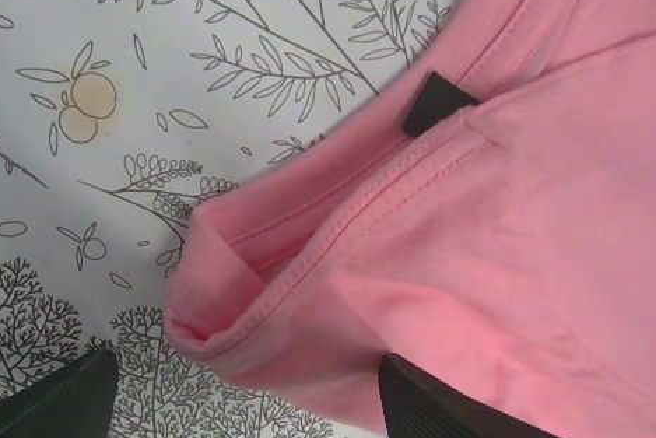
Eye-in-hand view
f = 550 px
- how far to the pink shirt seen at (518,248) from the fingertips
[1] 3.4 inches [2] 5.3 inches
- [1]
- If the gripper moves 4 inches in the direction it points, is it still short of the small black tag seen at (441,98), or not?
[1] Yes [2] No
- [2]
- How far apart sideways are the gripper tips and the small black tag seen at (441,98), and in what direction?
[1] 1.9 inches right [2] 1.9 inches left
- [1]
